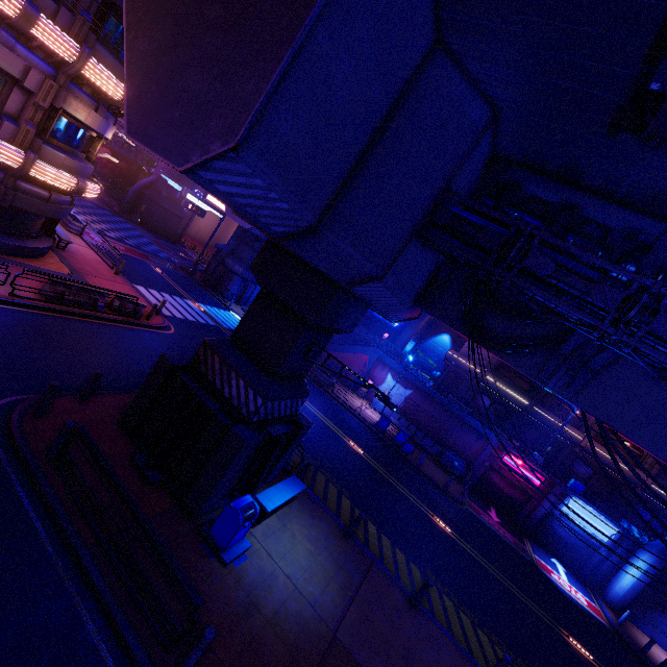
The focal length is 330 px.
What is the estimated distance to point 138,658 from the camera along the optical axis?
5.82m

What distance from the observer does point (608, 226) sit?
333 inches

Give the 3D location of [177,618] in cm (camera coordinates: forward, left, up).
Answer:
(671, 313, -573)

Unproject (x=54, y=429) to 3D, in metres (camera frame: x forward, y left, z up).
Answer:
(8.83, 7.38, -2.55)

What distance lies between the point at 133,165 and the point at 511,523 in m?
75.2

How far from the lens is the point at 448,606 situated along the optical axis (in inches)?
494

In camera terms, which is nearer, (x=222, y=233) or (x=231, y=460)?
(x=231, y=460)

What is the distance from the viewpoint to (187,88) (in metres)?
5.38

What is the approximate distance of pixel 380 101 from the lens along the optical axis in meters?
6.72

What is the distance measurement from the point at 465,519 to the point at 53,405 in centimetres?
2232

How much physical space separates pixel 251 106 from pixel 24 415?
31.3ft

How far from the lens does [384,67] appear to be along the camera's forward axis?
20.5 feet

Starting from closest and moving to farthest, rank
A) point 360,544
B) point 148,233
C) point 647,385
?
point 647,385 < point 360,544 < point 148,233

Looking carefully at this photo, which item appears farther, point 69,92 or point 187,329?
point 187,329

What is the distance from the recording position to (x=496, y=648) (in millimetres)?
12031

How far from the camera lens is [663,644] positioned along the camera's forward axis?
70.1 feet

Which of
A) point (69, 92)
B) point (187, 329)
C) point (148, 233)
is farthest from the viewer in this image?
point (148, 233)

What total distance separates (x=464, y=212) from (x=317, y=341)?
5515mm

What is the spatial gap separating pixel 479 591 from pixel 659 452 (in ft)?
33.9

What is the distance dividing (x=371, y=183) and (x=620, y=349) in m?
6.49

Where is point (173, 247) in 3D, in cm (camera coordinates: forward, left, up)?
(4384, 2103, 1130)

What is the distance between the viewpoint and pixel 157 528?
26.7ft

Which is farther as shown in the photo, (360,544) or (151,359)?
(151,359)
